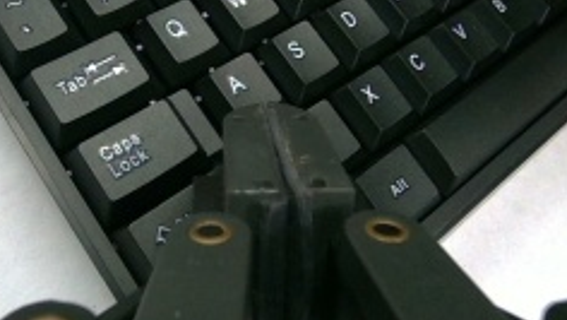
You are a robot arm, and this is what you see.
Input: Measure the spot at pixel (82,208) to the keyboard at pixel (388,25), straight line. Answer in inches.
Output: 3.6 inches
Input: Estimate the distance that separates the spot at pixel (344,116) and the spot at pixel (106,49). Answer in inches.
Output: 2.3 inches
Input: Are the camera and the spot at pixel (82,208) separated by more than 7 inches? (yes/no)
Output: no
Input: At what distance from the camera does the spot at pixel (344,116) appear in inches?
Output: 5.1 inches
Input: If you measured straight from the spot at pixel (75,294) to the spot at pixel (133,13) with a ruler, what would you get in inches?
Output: 2.5 inches
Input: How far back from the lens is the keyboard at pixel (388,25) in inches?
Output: 5.6 inches
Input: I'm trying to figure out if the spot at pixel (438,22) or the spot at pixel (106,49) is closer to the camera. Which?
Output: the spot at pixel (106,49)
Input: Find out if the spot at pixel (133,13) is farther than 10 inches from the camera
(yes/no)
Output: no
